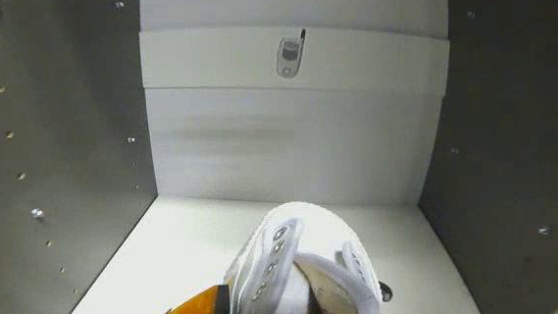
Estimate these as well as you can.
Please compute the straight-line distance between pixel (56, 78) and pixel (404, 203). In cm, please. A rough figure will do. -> Approximately 41 cm
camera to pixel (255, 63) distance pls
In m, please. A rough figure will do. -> Approximately 0.32 m
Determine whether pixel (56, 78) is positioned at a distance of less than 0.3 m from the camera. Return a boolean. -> True
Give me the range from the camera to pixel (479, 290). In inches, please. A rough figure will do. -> Approximately 9 in
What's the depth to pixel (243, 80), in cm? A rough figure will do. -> Approximately 33 cm
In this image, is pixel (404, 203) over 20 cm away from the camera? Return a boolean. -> True
